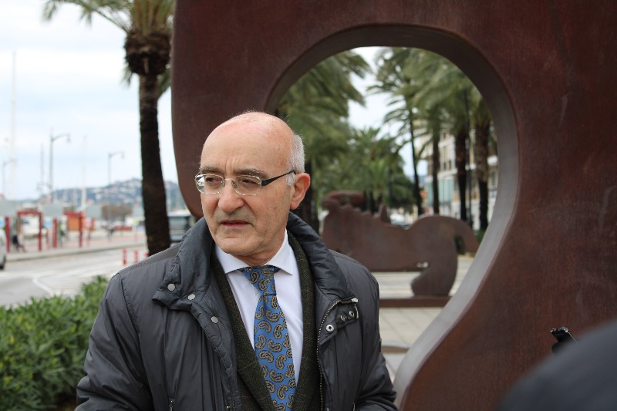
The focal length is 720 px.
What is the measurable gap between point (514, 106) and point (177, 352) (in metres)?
3.00

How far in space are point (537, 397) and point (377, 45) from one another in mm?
4392

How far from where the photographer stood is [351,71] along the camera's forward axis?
24.6 metres

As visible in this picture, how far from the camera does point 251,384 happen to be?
1969mm

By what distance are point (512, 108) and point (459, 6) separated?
69cm

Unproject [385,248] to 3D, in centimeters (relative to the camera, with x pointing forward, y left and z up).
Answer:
(1314, -140, -79)

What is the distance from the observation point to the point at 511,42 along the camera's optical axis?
14.1 ft

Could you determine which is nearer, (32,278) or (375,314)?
(375,314)

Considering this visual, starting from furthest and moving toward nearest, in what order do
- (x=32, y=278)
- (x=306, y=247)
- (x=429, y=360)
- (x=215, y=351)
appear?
(x=32, y=278), (x=429, y=360), (x=306, y=247), (x=215, y=351)

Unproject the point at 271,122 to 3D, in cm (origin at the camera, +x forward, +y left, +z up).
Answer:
(218, 11, 25)

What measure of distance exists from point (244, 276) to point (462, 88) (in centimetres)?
2111

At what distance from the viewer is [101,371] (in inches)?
76.7

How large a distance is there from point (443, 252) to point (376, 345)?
33.9ft

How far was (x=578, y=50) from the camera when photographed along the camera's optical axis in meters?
4.31

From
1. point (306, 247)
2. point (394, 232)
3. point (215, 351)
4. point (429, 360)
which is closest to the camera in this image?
point (215, 351)

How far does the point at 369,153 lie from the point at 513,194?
157 feet

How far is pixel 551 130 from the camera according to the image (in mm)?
4301

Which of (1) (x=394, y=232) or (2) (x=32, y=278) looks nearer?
(1) (x=394, y=232)

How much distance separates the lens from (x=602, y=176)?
4.30 metres

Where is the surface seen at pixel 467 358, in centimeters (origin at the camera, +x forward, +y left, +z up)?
(427, -95, -91)

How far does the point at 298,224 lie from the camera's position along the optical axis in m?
2.38

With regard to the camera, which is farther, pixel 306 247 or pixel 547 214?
pixel 547 214

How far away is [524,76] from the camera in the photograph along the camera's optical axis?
14.1 feet
